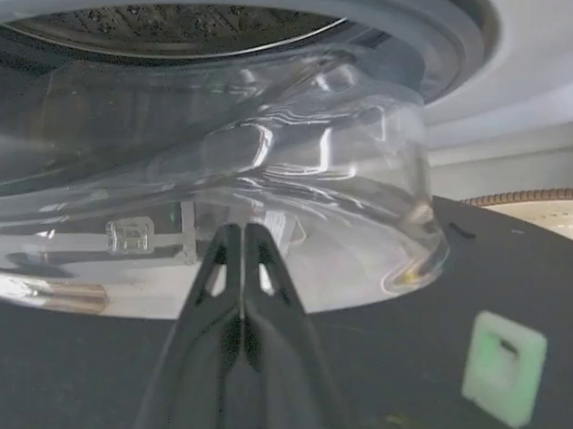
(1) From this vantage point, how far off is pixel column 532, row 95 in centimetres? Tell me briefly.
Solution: Somewhere near 27.6 cm.
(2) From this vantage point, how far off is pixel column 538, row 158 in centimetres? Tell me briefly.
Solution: Somewhere near 49.6 cm.
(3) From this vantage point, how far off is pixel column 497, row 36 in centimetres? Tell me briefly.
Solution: Somewhere near 18.8 cm.
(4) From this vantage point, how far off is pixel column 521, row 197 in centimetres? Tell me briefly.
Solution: Somewhere near 44.2 cm.
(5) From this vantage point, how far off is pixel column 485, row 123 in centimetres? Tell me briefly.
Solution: Somewhere near 33.6 cm.
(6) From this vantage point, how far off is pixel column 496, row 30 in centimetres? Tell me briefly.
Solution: Somewhere near 18.0 cm.
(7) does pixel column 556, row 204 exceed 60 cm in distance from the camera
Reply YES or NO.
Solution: NO
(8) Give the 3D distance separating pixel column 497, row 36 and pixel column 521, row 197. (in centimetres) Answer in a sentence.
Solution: It comes to 29.2 cm.
